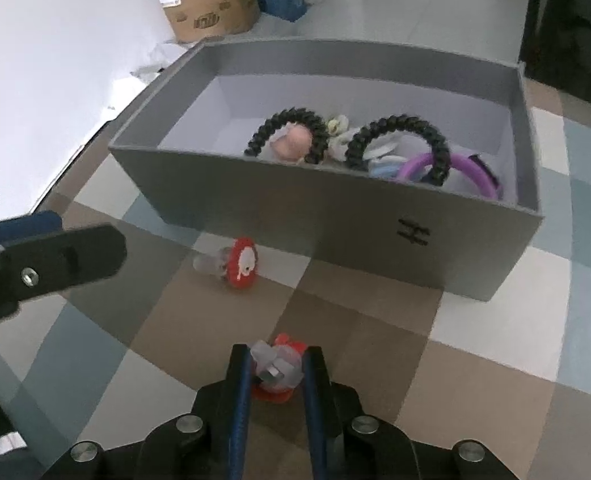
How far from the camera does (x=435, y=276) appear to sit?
0.135m

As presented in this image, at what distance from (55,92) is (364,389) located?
107.5cm

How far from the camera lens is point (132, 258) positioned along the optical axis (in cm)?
18.6

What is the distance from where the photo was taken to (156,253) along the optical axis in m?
0.184

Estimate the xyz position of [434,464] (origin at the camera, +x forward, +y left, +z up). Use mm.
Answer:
(59, -30, -47)

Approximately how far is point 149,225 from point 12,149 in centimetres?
89.9

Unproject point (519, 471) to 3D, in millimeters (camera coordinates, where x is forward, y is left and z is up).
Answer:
(94, -90, -88)

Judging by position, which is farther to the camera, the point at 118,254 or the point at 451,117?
the point at 451,117

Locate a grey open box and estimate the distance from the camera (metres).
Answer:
(325, 217), 0.131 metres

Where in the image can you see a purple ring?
(467, 167)

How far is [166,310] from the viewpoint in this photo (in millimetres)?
163

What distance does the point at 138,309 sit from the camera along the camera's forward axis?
6.56 inches

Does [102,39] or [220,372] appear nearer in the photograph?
[220,372]

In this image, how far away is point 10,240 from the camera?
135 millimetres

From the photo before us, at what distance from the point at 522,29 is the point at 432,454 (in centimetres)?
162.9

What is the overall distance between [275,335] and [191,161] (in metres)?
0.081

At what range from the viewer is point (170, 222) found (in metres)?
0.193

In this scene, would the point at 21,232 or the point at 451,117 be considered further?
the point at 451,117

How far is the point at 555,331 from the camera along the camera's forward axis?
0.121 meters
